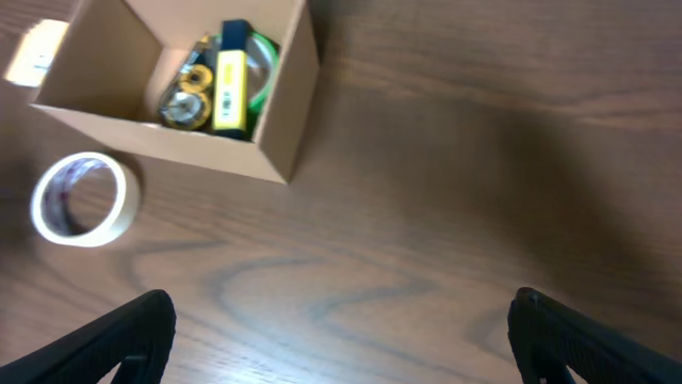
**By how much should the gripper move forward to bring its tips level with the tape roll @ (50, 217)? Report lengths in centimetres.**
~21.6 centimetres

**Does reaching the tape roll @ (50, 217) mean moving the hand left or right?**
left

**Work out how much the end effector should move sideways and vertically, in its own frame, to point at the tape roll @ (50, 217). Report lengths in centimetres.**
left: 27.9 centimetres, then down: 8.9 centimetres

